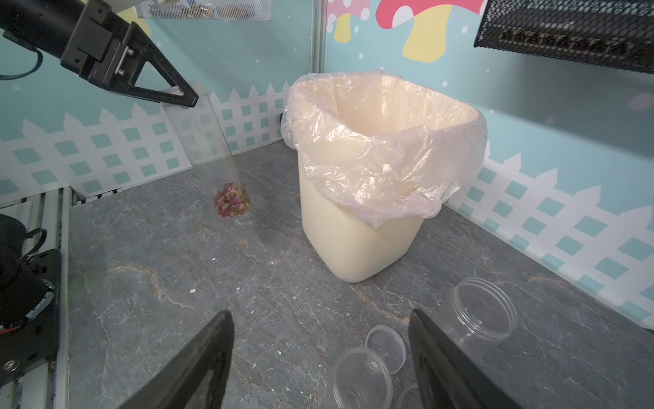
**Distance from the jaw tips to the lid at (385, 341) along the approach axis?
a: 153 millimetres
b: 80 millimetres**
a

**Compared with the jaws, is the lid at (385, 341) on the left or the right?
a: right
b: left**
a

**wrist camera vertical offset from the tool axis to the lid at (385, 341)
a: down 240 millimetres
b: up 240 millimetres**
a

